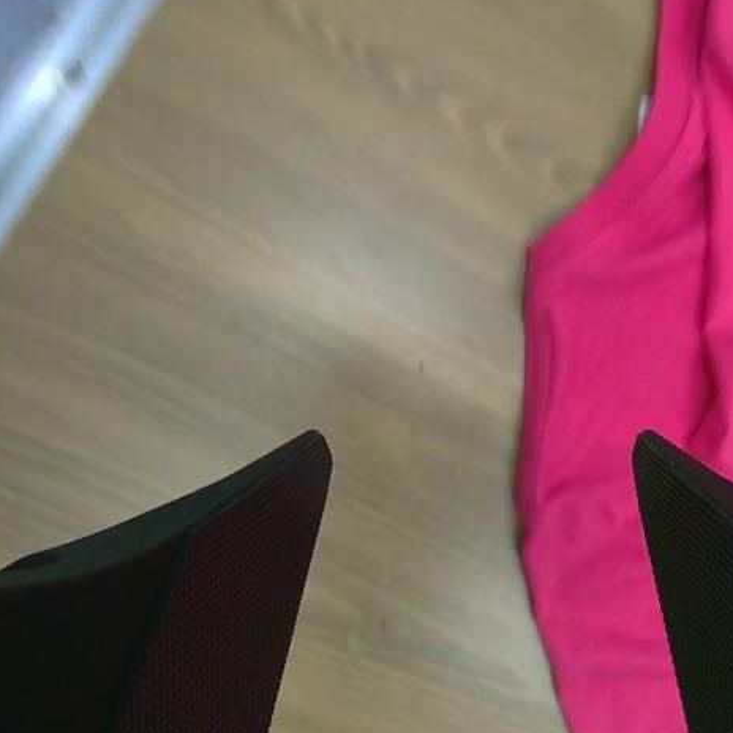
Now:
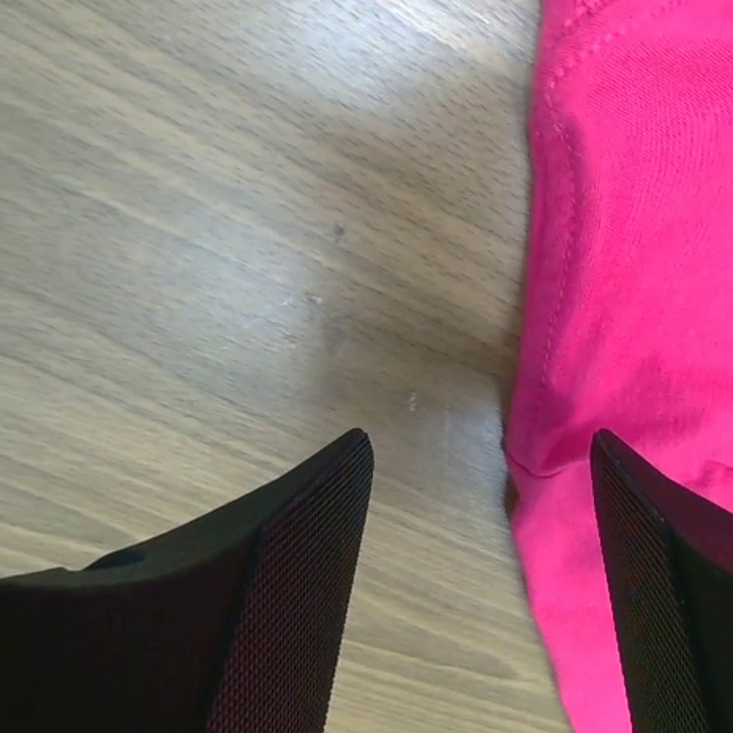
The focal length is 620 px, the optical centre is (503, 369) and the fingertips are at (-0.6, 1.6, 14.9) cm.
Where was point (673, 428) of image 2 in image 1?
[613, 481]
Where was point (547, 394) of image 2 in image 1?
[541, 458]
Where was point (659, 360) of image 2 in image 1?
[603, 440]
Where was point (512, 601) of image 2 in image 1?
[524, 618]
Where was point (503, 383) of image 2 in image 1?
[514, 455]
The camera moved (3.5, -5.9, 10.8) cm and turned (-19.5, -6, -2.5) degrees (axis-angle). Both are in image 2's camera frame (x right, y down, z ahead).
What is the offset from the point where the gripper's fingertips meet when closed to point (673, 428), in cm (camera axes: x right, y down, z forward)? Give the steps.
Same point in image 1: (613, 481)
Lens distortion: small
With the camera's turn undone = (613, 481) rotated by (19.5, 6, 2.5) degrees = (681, 274)
Parallax in y = 274 - 428 = -154 px
Pixels from centre = 274 - 369 = -95 px
Depth = (focal length × move down - pixels from centre × move ahead) / parallax = (620 × (-5.9) - (-95) × 10.8) / (-154) = (-3658 - (-1026)) / (-154) = -2632 / (-154) = 17.1 cm
Right of the camera = (x - centre x) × depth / focal length = (673 - 503) × 17.1 / 620 = 4.7 cm
Down from the camera = (y - centre y) × depth / focal length = (428 - 369) × 17.1 / 620 = 1.6 cm
From the fingertips = (right, down, depth) - fingertips = (4.7, 1.6, 17.1) - (-0.6, 1.6, 14.9) = (5.3, 0.0, 2.2) cm
Between the fingers? no
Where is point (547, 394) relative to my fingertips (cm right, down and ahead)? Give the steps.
Same point in image 1: (541, 458)
Lens distortion: small
With the camera's turn undone = (541, 458) rotated by (19.5, 6, 2.5) degrees = (609, 248)
Parallax in y = 248 - 394 = -146 px
Pixels from centre = 248 - 369 = -121 px
Depth = (focal length × move down - pixels from centre × move ahead) / parallax = (620 × (-5.9) - (-121) × 10.8) / (-146) = (-3658 - (-1306.8)) / (-146) = -2351.2 / (-146) = 16.1 cm
Right of the camera = (x - centre x) × depth / focal length = (547 - 503) × 16.1 / 620 = 1.1 cm
Down from the camera = (y - centre y) × depth / focal length = (394 - 369) × 16.1 / 620 = 0.6 cm
From the fingertips = (right, down, depth) - fingertips = (1.1, 0.6, 16.1) - (-0.6, 1.6, 14.9) = (1.7, -1.0, 1.2) cm
Between the fingers? maybe
